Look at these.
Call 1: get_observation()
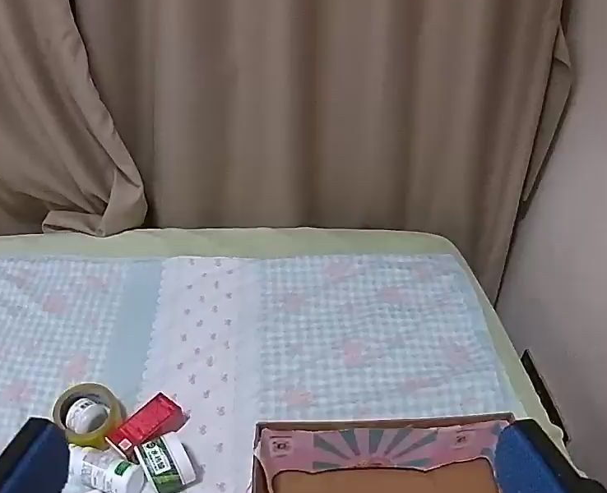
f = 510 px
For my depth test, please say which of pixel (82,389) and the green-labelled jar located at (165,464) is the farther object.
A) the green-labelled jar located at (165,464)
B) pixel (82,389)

B

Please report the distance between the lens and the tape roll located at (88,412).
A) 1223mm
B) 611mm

B

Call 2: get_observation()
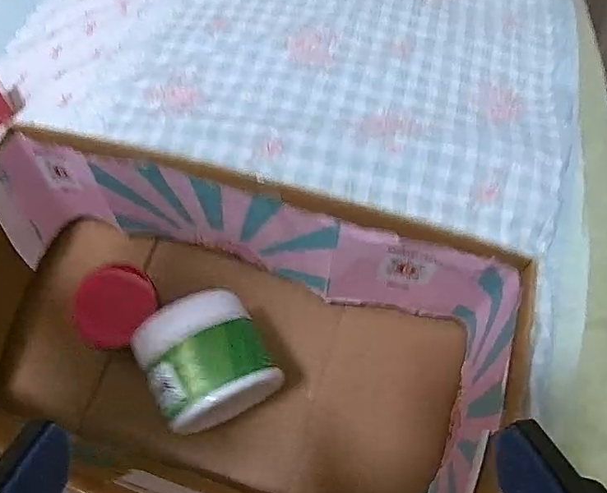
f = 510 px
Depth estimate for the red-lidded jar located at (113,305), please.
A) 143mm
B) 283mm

B

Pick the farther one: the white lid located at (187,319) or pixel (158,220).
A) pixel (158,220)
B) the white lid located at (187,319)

A

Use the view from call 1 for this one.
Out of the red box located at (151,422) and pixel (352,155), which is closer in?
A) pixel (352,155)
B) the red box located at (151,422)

B

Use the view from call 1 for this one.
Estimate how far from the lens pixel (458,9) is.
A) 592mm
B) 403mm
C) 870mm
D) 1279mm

C

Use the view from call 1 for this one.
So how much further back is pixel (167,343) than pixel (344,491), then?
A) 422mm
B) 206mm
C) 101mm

B

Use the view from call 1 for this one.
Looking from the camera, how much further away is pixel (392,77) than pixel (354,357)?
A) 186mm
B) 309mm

A

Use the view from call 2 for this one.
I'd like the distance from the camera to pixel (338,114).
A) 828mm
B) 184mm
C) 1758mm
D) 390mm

D

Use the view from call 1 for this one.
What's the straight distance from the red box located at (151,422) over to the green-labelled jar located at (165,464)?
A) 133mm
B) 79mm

B

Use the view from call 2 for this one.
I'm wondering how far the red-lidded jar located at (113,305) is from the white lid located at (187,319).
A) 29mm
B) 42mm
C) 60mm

C

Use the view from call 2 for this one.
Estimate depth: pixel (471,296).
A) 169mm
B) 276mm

B

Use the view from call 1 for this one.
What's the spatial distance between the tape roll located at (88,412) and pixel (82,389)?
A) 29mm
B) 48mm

B

